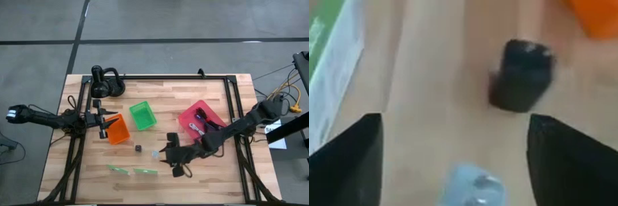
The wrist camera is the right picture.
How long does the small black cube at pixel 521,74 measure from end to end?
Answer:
1.9 inches.
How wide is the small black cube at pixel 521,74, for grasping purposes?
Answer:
1.3 inches.
